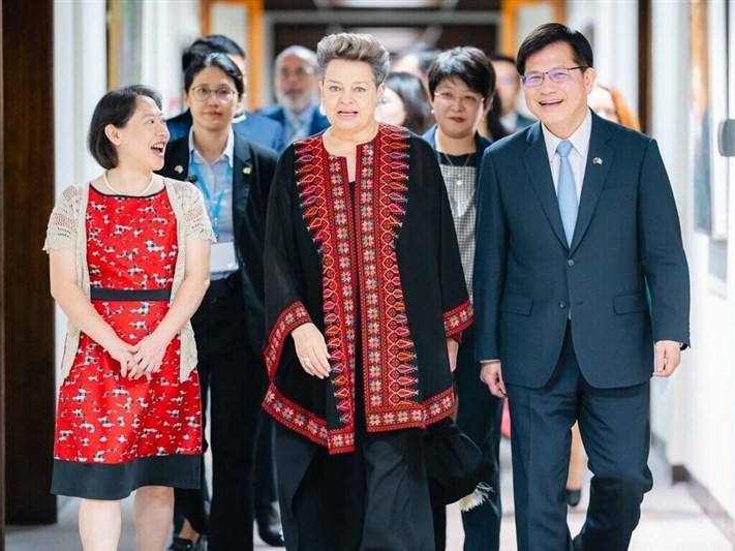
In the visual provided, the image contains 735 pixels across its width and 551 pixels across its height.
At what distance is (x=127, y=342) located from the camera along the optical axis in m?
6.23

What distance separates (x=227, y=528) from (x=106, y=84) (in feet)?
12.4

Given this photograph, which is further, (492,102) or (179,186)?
(492,102)

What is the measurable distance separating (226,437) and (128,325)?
104 centimetres

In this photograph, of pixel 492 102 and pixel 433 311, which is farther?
pixel 492 102

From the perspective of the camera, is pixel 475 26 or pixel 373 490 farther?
pixel 475 26

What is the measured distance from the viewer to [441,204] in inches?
244

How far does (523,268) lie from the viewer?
246 inches

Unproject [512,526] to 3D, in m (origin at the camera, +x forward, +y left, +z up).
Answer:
(8.67, -0.56, -0.97)

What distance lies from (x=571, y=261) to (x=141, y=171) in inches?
49.5

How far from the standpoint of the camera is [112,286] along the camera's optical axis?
6248 millimetres

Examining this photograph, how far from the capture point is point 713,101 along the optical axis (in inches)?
346

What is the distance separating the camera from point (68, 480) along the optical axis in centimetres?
618

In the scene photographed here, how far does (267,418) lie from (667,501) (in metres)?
2.02

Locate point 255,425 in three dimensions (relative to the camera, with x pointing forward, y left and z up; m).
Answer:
(7.27, 0.36, -0.49)

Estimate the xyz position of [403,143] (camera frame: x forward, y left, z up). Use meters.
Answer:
(6.16, -0.10, 0.36)

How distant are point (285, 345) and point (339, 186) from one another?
487 mm

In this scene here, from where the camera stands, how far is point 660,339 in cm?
603

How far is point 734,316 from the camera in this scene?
8.42 metres

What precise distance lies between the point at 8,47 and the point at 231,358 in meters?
1.87

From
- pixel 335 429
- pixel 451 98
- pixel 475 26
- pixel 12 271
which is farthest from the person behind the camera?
pixel 475 26

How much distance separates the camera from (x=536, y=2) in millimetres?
21731

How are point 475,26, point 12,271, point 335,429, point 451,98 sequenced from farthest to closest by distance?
point 475,26 > point 12,271 > point 451,98 > point 335,429
